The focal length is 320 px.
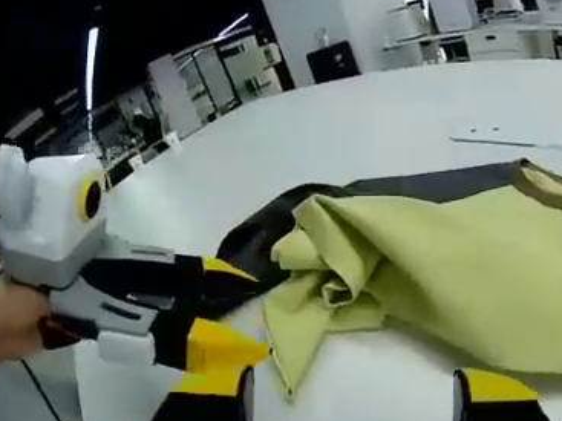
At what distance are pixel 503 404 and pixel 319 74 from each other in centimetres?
287.2

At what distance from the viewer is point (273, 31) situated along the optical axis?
9.831ft

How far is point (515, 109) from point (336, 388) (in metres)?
0.500

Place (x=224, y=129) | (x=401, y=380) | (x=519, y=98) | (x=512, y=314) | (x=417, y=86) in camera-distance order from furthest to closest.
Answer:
(x=224, y=129) → (x=417, y=86) → (x=519, y=98) → (x=401, y=380) → (x=512, y=314)

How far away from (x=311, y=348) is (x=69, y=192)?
183 millimetres

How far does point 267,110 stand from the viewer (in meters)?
1.279

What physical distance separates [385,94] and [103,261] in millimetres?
771

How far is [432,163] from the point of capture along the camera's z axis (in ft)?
1.210

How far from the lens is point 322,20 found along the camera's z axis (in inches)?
97.87

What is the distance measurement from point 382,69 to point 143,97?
4690 millimetres

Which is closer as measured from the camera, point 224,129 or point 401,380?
point 401,380

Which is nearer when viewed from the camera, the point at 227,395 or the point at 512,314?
the point at 227,395

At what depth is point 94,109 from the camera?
5.061m

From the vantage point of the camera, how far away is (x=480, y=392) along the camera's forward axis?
7.3cm

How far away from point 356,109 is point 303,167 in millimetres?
302

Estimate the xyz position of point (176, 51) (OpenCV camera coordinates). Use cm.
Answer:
(-215.7, -305.3, 553.8)

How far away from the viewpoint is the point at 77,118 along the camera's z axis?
4.898m

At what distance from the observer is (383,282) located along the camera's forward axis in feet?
0.680

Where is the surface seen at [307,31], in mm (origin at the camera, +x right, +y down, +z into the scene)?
(172, -1670, 2678)

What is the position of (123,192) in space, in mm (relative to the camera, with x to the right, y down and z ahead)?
(-652, -77, 1211)

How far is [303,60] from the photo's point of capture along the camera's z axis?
290.2cm

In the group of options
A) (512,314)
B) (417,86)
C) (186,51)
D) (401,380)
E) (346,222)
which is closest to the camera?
(512,314)

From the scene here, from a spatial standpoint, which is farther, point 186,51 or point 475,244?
point 186,51
